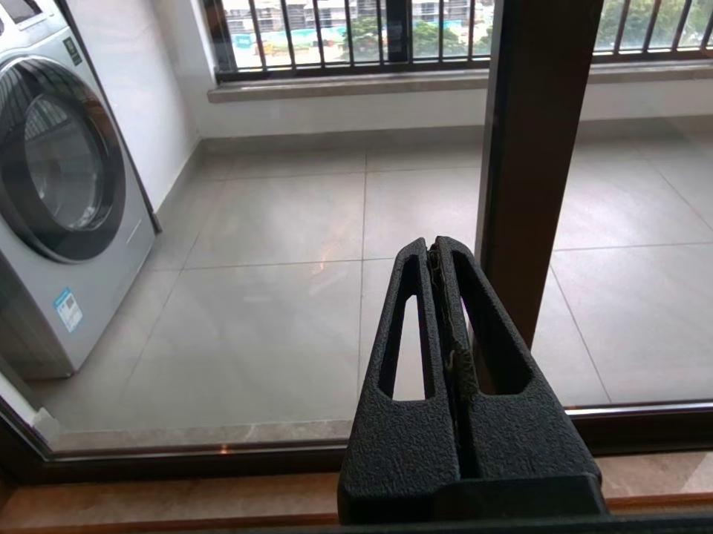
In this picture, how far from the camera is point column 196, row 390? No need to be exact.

128 cm.

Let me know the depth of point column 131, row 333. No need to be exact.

144 cm.

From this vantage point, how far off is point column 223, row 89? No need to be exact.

198 cm.

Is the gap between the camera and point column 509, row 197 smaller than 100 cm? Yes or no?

Yes.

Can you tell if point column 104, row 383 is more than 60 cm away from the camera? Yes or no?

Yes.

